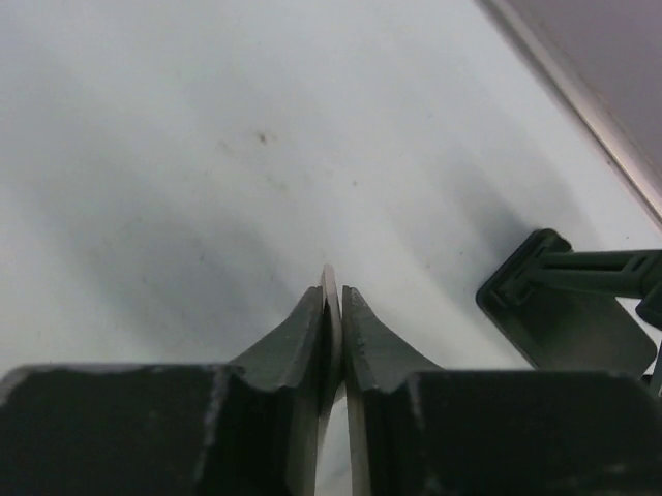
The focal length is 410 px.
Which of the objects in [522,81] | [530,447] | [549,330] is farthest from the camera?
[522,81]

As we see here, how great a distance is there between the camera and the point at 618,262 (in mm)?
185

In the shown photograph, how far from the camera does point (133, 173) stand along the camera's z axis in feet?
0.76

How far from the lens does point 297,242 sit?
0.24 m

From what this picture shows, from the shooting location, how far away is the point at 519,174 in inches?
10.63

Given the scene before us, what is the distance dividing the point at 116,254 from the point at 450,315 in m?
0.20

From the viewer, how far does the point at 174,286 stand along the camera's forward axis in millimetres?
231

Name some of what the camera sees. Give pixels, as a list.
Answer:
- thin pale strip (329,272)

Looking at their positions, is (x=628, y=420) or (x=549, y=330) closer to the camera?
(x=628, y=420)

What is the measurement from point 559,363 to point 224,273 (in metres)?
0.22

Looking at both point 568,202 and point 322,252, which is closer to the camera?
point 322,252

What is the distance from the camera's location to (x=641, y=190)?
289 millimetres

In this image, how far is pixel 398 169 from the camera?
25.7cm

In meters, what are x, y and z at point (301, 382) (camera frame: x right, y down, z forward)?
(-0.007, 0.025, 0.077)

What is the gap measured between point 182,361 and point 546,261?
0.21 m

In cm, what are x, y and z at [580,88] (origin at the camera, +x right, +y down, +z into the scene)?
(18.3, -12.1, 29.8)

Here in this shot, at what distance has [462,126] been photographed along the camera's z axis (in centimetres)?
26.7

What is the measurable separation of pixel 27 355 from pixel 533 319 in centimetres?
29.3
